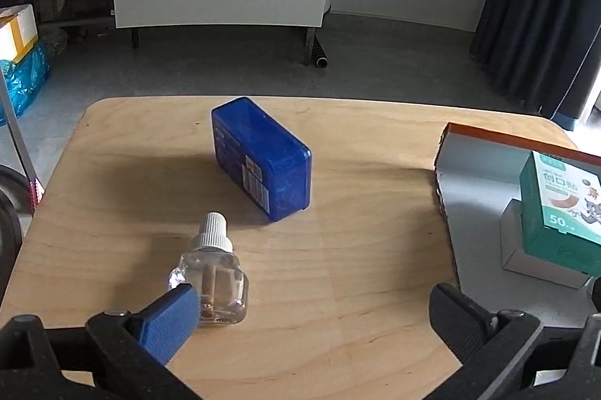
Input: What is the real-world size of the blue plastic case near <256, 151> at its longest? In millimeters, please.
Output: I make the blue plastic case near <256, 151> about 101 millimetres.
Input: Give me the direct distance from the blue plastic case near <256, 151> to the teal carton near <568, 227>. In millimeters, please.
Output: 224 millimetres or so.
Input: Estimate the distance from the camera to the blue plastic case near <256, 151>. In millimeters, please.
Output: About 280 millimetres.
